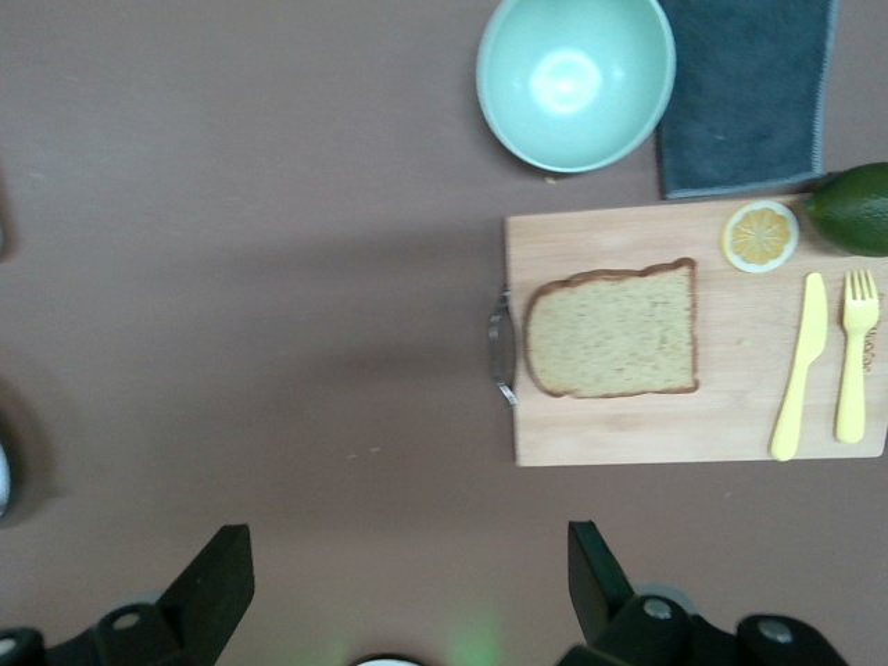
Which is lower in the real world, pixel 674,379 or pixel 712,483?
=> pixel 712,483
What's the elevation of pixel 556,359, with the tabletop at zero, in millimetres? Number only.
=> 28
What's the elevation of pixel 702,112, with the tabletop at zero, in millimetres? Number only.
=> 0
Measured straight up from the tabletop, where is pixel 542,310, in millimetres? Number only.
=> 28
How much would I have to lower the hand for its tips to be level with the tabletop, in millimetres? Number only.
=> 332
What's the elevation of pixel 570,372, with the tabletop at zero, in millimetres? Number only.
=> 28
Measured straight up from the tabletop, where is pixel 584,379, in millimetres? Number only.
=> 27
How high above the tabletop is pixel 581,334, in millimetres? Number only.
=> 28
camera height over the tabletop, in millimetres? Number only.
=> 469
